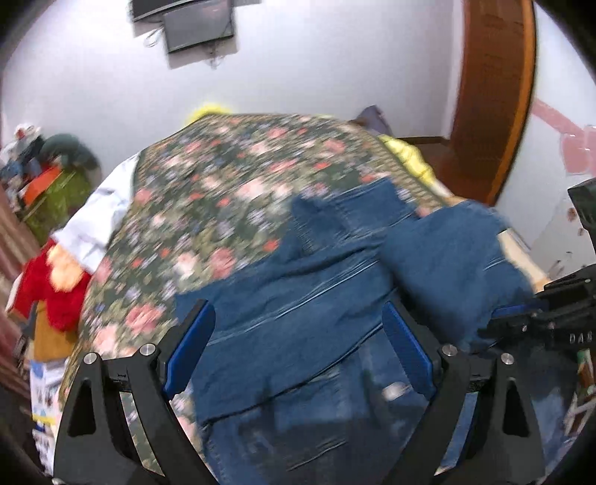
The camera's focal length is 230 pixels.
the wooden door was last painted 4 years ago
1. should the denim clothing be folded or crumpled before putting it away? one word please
folded
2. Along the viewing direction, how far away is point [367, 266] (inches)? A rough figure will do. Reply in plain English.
About 11 inches from the camera.
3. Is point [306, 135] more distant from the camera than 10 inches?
Yes
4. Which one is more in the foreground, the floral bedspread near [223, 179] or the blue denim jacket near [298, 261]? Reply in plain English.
Closer: the blue denim jacket
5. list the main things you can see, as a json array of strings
["denim clothing", "floral bedspread", "red plush item", "white cloth", "brown door", "black gripper with blue pads", "dark screen on the wall"]
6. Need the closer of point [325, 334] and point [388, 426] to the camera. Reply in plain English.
Point [388, 426] is in front.
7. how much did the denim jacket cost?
i can't tell its price from the photo.
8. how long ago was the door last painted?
4 years ago
